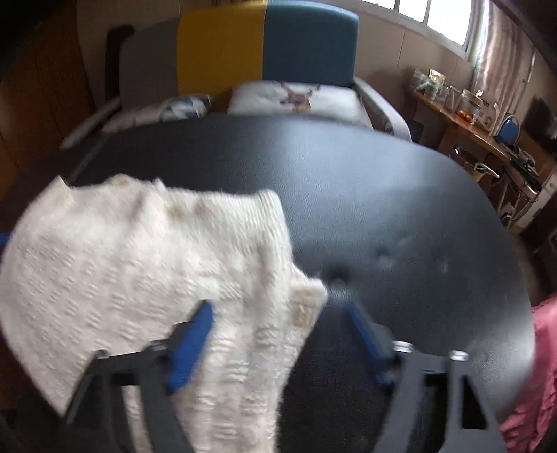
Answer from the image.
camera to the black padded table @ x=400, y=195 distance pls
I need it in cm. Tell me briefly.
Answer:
The black padded table @ x=400, y=195 appears at a camera distance of 26.3 cm.
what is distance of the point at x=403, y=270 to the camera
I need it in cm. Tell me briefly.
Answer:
Measured from the camera, the point at x=403, y=270 is 20.1 cm away.
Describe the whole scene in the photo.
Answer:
A cream-coloured textured cloth lies bunched on a black padded surface, with blurry dark gripper parts at the bottom edge. Behind it is a seat with a grey, yellow and blue back and pale cushions. A cluttered wooden table stands by a window with a curtain at the upper right.
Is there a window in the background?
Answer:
Yes, at the upper right.
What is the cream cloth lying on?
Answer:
The cream cloth is lying on a black padded surface.
